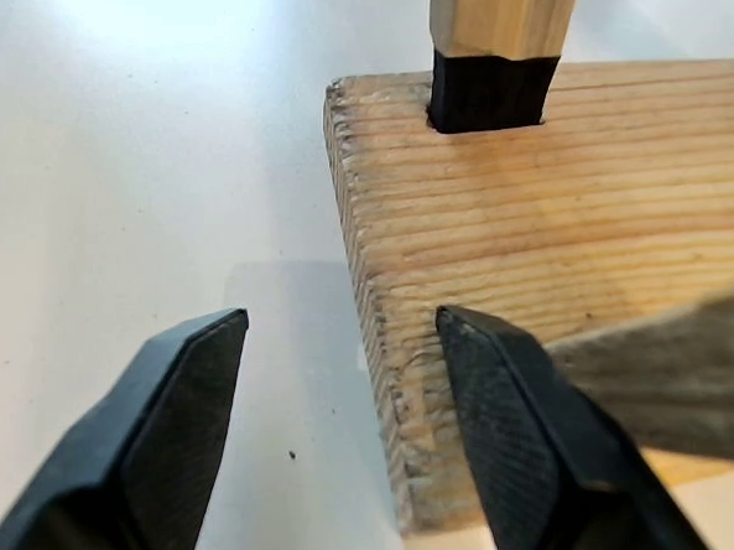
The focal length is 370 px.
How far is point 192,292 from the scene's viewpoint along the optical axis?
131mm

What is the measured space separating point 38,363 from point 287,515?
0.094m

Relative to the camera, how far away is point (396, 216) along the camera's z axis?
12.2 cm

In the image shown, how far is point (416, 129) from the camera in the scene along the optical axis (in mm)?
139

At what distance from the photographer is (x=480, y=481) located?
73 mm

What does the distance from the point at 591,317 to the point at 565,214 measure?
0.036 meters

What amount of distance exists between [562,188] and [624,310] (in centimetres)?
4.5

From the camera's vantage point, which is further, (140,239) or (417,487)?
(140,239)

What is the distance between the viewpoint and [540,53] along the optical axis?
12.6cm

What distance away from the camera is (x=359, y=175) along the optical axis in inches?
5.02

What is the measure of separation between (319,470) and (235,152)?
13.3 cm

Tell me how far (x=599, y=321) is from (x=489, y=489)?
6.4 cm

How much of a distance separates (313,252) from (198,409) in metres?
0.083

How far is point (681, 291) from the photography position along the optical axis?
0.114 metres

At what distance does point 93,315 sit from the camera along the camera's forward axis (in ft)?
0.413

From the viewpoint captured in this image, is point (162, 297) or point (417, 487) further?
point (162, 297)

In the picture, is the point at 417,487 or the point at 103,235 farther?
the point at 103,235

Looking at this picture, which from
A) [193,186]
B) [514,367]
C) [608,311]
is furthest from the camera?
[193,186]

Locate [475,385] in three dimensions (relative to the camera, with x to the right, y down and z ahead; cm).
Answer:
(2.2, 2.2, 7.5)

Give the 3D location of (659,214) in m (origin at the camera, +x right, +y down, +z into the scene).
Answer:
(0.104, -0.021, 0.138)

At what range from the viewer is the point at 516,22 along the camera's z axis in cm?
11.6

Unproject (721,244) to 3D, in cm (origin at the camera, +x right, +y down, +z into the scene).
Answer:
(12.1, -1.0, 13.1)

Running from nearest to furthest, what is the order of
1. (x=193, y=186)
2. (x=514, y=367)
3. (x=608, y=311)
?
(x=514, y=367) → (x=608, y=311) → (x=193, y=186)
